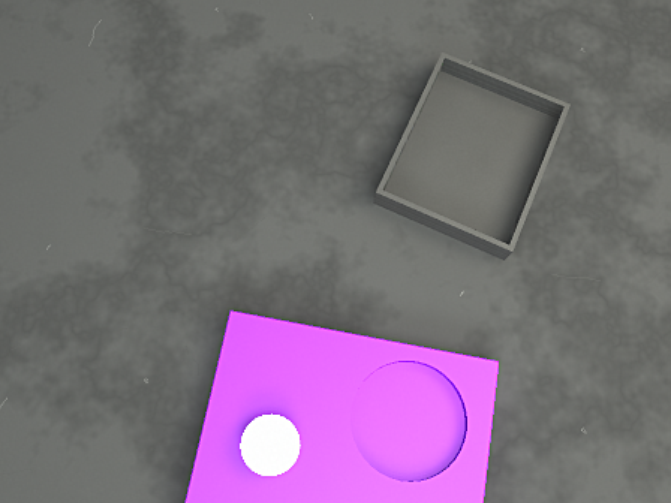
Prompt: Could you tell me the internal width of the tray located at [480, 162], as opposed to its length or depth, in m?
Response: 0.06

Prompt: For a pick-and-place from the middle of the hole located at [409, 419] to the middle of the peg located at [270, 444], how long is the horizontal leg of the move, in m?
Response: 0.06

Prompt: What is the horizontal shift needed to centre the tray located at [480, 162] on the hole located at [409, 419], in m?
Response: 0.12

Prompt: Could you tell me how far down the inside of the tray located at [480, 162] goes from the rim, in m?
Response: 0.01

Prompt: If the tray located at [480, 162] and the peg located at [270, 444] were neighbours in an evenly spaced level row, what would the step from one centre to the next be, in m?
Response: 0.16

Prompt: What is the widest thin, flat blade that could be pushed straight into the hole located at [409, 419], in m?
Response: 0.05

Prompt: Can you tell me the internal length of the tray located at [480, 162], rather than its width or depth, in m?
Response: 0.07

